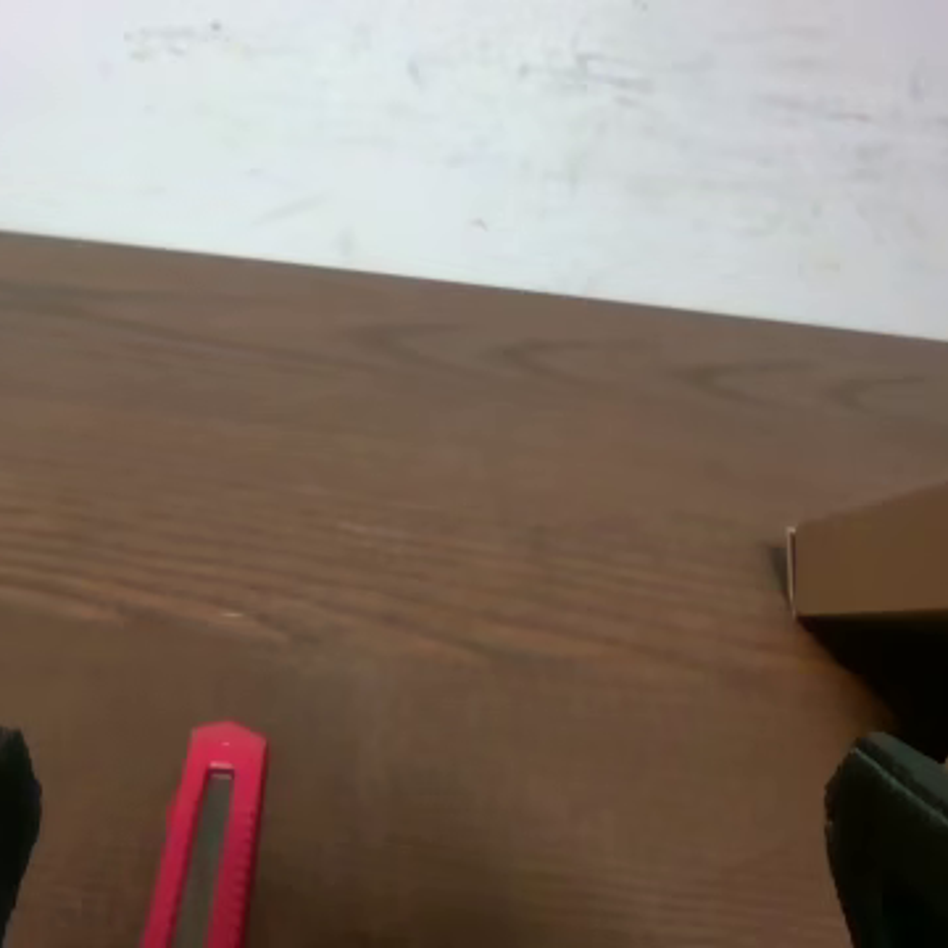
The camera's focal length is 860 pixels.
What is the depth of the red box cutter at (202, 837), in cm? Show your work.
Physical size ≈ 2.5 cm
Opposite edges: (168, 831), (254, 847)
Apparent size = √((254 - 168)² + (847 - 831)²) = 87 px
Distance = focal length · physical size / apparent size = 860 · 2.5 / 87 = 24.7 cm
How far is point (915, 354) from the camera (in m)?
0.581
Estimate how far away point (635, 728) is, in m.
0.298
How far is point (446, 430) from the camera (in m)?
0.440
